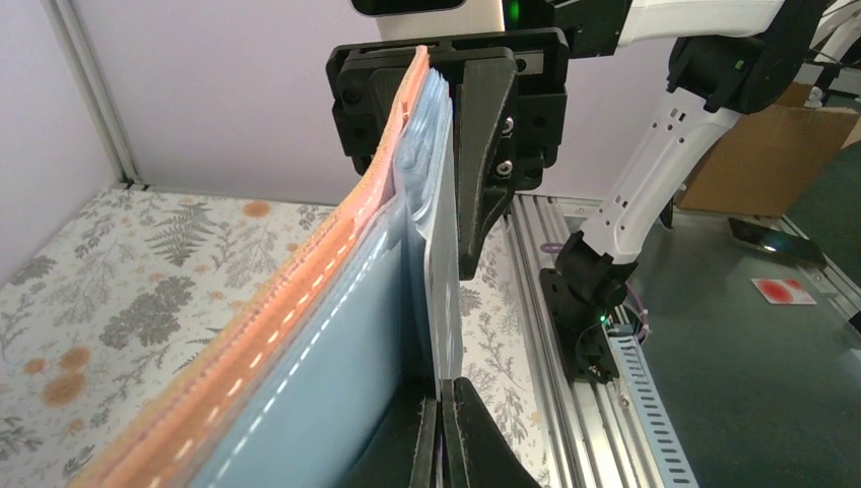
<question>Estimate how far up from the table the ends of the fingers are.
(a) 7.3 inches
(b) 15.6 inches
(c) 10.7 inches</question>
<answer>(b) 15.6 inches</answer>
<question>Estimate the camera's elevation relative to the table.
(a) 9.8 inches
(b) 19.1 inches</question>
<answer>(b) 19.1 inches</answer>
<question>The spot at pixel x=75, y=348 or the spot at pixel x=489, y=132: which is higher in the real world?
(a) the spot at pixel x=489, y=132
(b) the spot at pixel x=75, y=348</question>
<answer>(a) the spot at pixel x=489, y=132</answer>
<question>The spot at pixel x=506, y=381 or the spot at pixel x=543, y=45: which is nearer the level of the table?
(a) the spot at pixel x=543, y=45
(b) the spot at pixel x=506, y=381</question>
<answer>(b) the spot at pixel x=506, y=381</answer>
